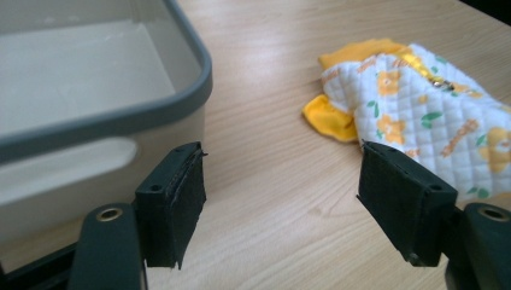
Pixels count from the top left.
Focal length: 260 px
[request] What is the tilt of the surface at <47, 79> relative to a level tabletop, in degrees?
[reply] 2
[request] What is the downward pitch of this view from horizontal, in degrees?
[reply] 52
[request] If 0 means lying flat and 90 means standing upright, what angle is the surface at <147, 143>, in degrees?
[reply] 84
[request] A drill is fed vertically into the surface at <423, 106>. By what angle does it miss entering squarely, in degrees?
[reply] 51
